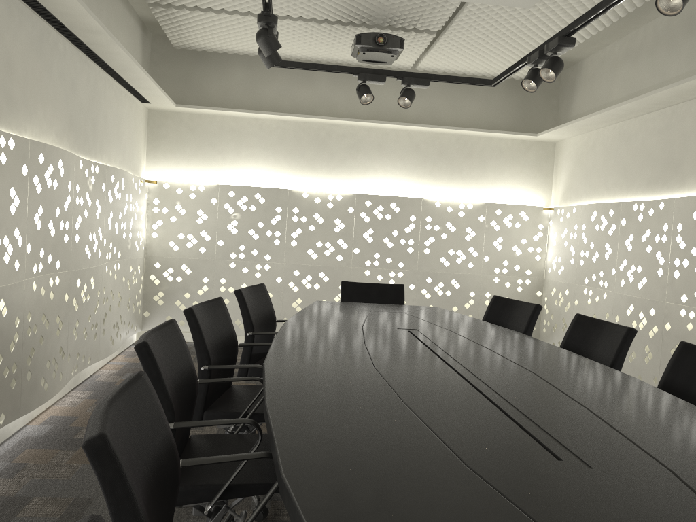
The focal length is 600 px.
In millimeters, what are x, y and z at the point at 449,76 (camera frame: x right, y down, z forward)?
(645, -1172, 3828)

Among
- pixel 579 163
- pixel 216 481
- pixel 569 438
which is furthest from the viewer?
pixel 579 163

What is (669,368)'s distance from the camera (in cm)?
218

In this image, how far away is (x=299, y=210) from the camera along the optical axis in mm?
5284

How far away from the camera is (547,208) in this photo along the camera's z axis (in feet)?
17.9

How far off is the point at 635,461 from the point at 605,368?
97 cm

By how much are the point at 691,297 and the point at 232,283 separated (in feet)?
11.4

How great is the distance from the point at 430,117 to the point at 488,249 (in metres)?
1.32

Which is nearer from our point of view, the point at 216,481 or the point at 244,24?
the point at 216,481

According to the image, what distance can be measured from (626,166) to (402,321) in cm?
253

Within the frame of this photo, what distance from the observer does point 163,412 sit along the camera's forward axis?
1.29 m

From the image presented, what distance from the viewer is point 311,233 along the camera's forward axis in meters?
5.30

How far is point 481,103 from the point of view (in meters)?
5.53

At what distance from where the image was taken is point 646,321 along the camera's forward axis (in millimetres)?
4073

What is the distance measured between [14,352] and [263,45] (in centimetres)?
181

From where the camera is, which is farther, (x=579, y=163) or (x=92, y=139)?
(x=579, y=163)

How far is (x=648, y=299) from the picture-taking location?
3.92 m

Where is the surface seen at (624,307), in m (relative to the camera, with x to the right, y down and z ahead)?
(1.92, 0.32, 4.20)

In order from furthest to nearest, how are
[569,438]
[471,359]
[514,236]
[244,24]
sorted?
[514,236], [244,24], [471,359], [569,438]

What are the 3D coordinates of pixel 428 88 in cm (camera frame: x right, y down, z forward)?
(73, -157, 548)

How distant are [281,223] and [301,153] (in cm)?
67

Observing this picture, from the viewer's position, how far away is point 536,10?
12.1 ft

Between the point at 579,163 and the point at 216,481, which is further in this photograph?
the point at 579,163
